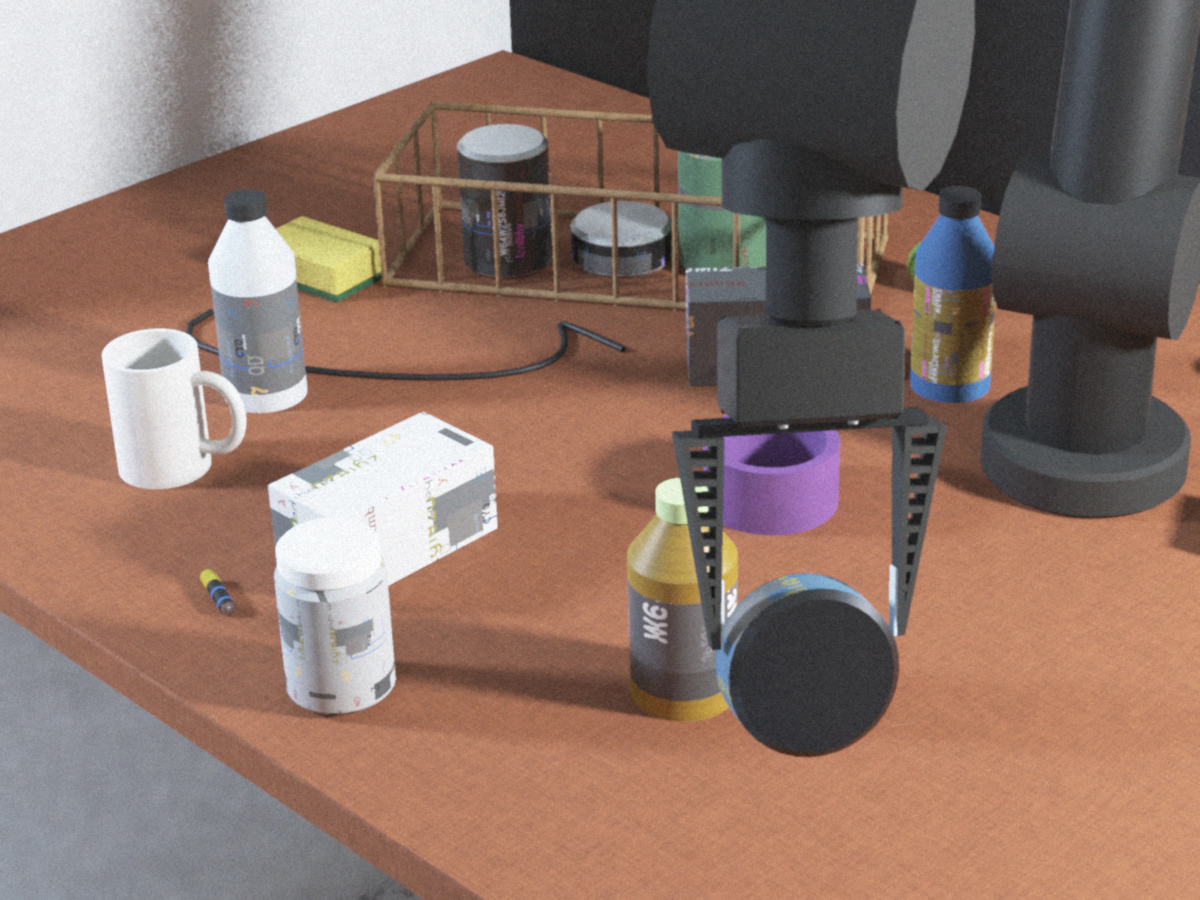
[request] is the sponge at [331, 259] closer than 0.8 m to the camera
[reply] no
[request] Determine the distance from the can at [634, 239] to the sponge at [331, 259]. Measure in meters.
[reply] 0.25
[request] What distance is the can at [634, 239] from the camera at (meters)?
[reply] 1.94
[request] How far into the scene is the bottle at [953, 303], counting from the camera (meters)?
[reply] 1.72
[request] What depth does the camera see point [1124, 759] at (meters)?
[reply] 1.38
[request] how far away is point [796, 479] from the camera in this shot
Measure in meters.
[reply] 1.59
